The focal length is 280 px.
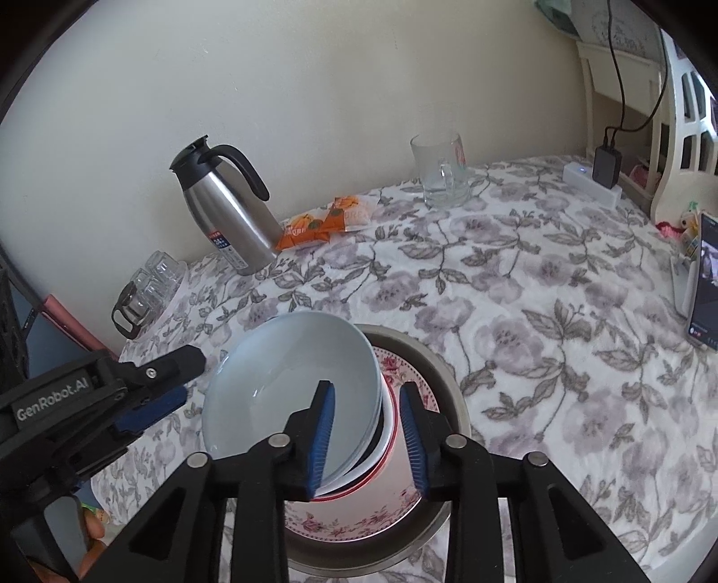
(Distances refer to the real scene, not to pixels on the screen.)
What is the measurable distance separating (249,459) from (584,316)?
0.320 metres

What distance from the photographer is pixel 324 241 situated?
46.0cm

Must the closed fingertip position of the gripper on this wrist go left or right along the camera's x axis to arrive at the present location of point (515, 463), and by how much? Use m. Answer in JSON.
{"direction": "right", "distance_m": 0.045}

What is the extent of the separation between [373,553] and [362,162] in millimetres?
602

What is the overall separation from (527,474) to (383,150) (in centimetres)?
56.8

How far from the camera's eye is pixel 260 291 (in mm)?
443

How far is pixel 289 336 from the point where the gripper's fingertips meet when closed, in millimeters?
74

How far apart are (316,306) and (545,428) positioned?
1.045 ft

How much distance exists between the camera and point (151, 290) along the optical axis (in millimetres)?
524

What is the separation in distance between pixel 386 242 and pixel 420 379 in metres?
0.236

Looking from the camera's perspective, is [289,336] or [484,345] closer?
[289,336]

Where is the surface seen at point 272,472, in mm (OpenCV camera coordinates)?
(-25, 42, 63)

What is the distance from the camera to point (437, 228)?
0.378 metres

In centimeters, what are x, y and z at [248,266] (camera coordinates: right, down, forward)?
(-21.8, -9.5, 48.3)

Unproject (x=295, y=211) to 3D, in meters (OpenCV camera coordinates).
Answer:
(-0.157, -0.241, 0.585)

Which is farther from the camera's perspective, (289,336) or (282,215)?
(282,215)

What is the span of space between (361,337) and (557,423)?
8.02 inches

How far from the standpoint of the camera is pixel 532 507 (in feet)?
0.152

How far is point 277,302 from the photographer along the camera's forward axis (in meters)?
0.410

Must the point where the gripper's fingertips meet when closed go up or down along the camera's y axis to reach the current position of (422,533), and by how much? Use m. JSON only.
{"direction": "down", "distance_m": 0.109}

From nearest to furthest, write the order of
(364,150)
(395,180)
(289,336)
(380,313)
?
(289,336), (380,313), (364,150), (395,180)

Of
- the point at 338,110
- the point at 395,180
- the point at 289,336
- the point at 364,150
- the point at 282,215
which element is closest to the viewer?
the point at 289,336

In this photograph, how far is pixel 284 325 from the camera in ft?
0.581

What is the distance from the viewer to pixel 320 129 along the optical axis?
0.442 m

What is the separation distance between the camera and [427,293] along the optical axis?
0.331m

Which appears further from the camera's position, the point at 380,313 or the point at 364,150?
the point at 364,150

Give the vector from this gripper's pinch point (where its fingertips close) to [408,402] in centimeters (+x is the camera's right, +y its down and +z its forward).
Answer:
(1.6, -0.3, -2.5)
